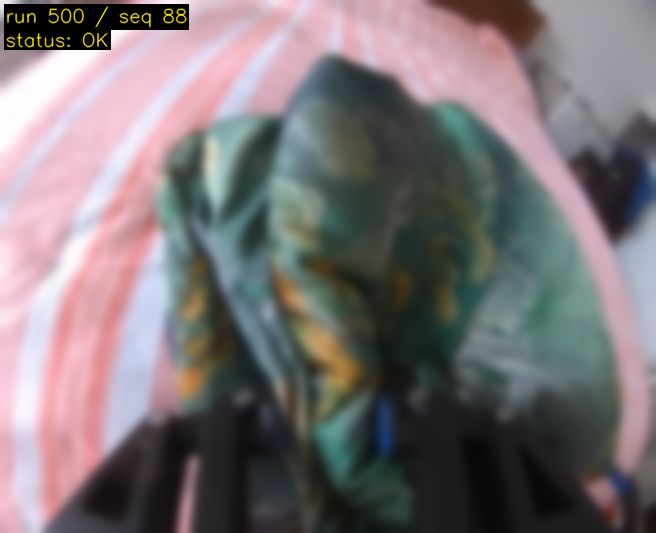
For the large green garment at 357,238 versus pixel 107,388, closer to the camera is the large green garment at 357,238.
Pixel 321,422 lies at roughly 7.5cm from the camera.
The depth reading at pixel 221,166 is 10.9cm.
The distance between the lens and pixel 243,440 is 6.2cm.
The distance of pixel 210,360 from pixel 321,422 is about 5.0cm.
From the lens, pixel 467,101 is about 56.9cm away.
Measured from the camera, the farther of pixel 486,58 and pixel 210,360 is pixel 486,58.
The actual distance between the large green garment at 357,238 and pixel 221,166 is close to 6.6cm.
